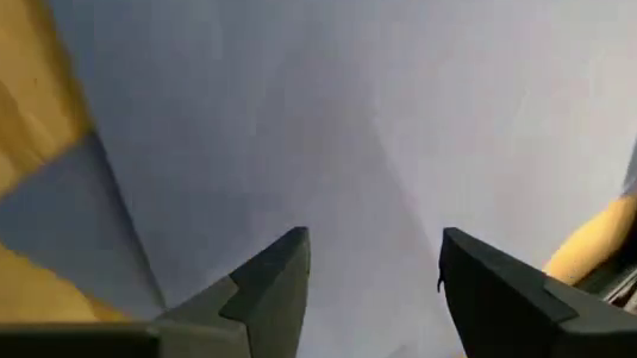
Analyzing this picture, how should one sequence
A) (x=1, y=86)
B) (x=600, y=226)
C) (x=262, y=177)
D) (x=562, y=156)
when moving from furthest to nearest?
(x=600, y=226), (x=562, y=156), (x=262, y=177), (x=1, y=86)

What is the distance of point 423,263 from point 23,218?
141 millimetres

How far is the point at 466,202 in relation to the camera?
166 mm

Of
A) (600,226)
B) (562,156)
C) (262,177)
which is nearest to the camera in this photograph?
(262,177)

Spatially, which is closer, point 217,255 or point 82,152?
point 82,152

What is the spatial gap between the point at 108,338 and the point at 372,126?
0.098m

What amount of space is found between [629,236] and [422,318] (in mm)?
251

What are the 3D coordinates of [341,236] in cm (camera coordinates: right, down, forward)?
(0.8, 2.0, 13.4)

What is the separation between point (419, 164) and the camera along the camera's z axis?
140 mm

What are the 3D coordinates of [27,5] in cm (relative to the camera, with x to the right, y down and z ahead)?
(-5.0, -3.0, 7.0)

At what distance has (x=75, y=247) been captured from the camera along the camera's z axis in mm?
92

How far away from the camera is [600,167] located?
0.228m

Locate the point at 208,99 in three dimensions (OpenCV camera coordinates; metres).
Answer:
(-0.025, -0.019, 0.092)

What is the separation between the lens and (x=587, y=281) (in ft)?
0.987

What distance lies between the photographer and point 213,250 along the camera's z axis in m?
0.110

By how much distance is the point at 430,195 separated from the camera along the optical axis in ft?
0.496

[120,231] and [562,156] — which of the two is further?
[562,156]

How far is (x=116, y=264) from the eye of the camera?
3.86 inches

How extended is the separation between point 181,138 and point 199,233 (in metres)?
0.028

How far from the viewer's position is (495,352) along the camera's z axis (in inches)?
2.90

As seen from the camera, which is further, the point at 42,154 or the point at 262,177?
the point at 262,177

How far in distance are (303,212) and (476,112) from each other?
78mm
